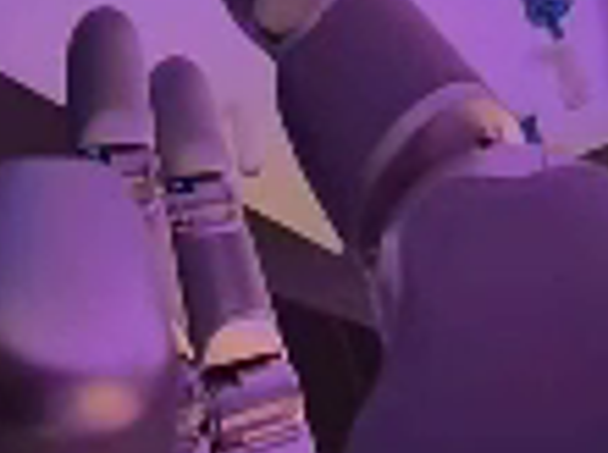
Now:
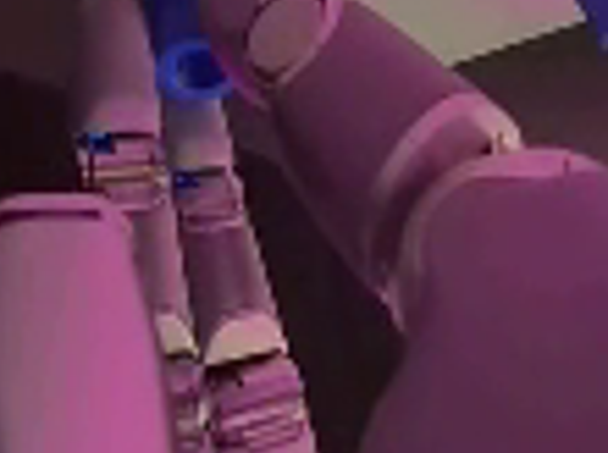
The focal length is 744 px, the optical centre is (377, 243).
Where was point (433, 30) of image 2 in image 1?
hidden
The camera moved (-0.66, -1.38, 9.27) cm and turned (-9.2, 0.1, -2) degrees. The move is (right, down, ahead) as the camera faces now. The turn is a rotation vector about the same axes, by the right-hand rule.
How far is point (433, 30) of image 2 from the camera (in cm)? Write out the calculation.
Match in image 1: hidden, so can't triangulate
Estimated depth ≈ 25.4 cm
